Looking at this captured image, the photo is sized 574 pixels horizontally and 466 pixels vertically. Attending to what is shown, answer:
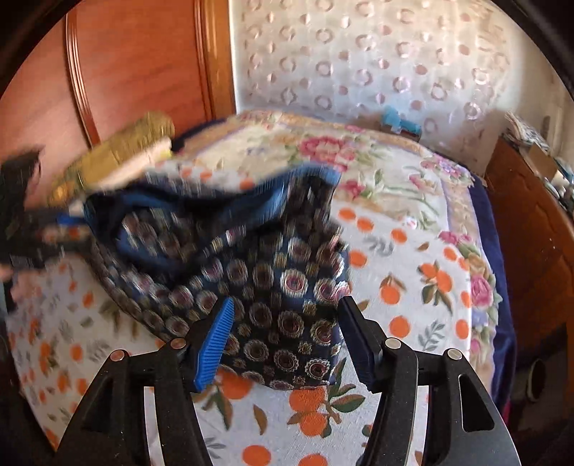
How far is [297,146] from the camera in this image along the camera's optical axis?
0.935 m

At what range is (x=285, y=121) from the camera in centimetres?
109.8

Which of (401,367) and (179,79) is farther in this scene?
(179,79)

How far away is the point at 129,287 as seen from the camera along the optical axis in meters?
0.163

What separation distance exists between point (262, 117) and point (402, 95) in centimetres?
114.9

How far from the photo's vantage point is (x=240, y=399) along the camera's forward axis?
175 millimetres

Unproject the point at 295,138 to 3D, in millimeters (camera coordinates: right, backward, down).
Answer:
(65, -989, -536)

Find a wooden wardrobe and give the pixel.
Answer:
[126,72]

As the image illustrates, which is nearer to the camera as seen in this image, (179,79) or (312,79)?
(179,79)

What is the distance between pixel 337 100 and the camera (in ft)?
4.924

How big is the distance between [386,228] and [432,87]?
5.709 ft

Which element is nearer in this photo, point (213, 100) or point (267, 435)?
point (267, 435)

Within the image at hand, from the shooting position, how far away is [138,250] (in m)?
0.167

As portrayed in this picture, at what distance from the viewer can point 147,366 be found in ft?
0.220

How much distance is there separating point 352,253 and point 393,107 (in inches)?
69.08

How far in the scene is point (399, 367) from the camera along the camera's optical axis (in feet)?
0.210

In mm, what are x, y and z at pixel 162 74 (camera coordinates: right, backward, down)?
(-519, -658, -769)

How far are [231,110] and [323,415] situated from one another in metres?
2.246
